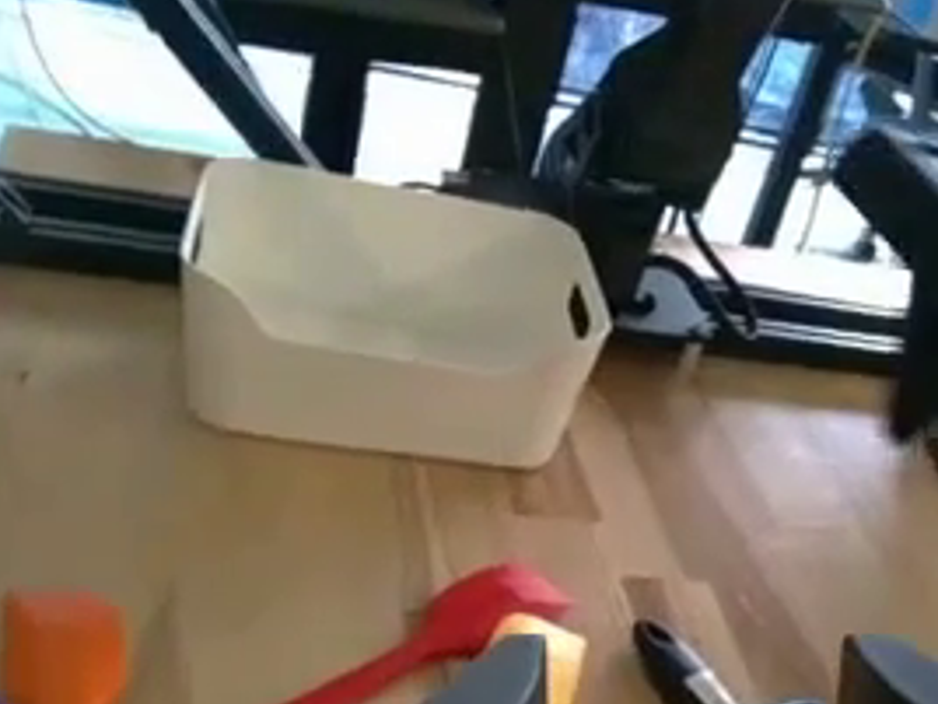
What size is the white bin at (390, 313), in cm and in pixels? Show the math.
True size ≈ 18.8 cm
Opposite edges: (184, 288), (600, 347)
Apparent size = √((600 − 184)² + (347 − 288)²) = 420 px
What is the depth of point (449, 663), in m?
0.451
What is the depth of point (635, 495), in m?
0.579
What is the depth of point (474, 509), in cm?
53.4
